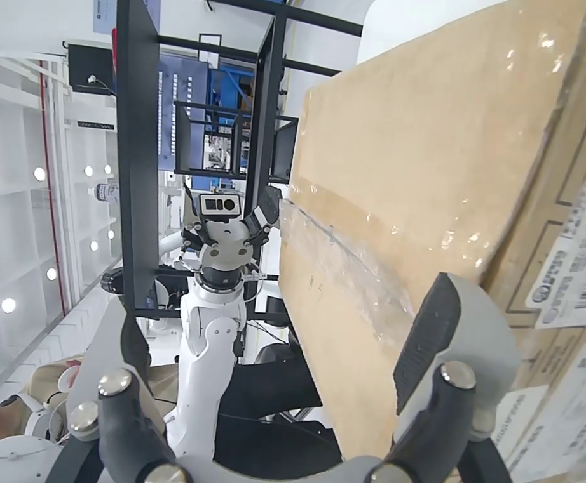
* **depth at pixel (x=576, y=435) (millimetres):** 155
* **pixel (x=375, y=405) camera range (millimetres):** 157
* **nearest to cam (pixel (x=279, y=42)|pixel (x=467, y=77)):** pixel (x=467, y=77)
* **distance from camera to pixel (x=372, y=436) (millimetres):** 156
